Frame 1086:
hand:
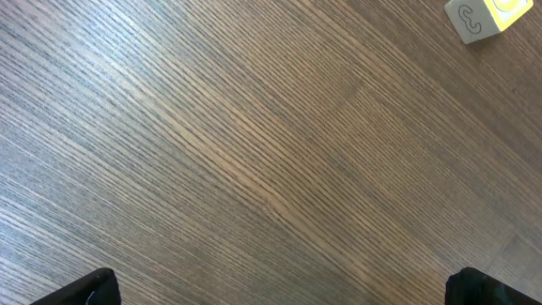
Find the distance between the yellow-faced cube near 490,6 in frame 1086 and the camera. 19.8 centimetres
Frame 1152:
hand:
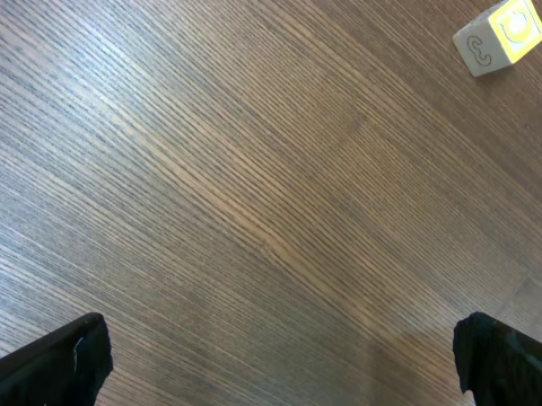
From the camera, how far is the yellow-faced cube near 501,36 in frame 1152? 19.4 centimetres
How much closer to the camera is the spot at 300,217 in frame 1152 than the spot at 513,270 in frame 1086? 3.3 centimetres
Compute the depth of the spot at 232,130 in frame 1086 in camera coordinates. 20.2 centimetres
